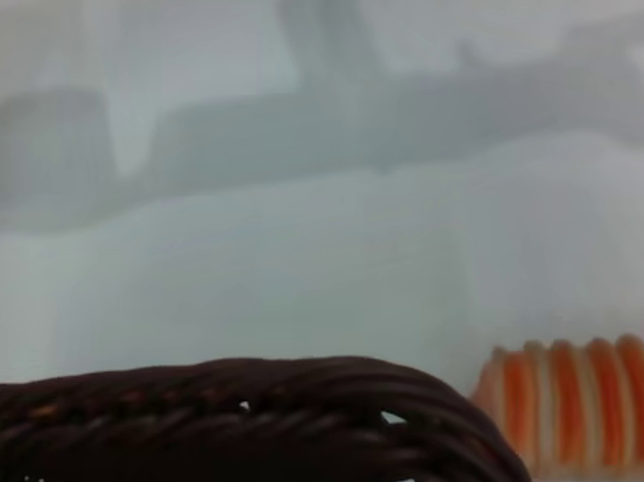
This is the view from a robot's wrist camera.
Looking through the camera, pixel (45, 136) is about 533 millimetres away.
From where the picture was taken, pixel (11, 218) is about 508 millimetres away.
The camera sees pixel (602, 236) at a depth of 484 millimetres.
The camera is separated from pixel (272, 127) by 517 millimetres.
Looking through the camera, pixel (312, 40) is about 536 millimetres away.
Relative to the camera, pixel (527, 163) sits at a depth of 502 millimetres.
